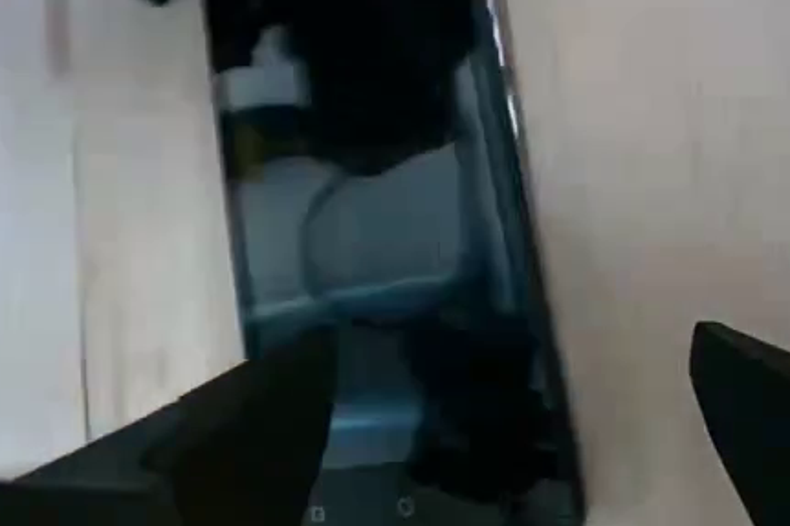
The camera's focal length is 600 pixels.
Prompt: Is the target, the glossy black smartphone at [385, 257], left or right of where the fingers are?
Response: Left, that's it.

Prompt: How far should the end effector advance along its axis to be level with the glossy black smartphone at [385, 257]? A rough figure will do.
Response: Approximately 0.03 meters.

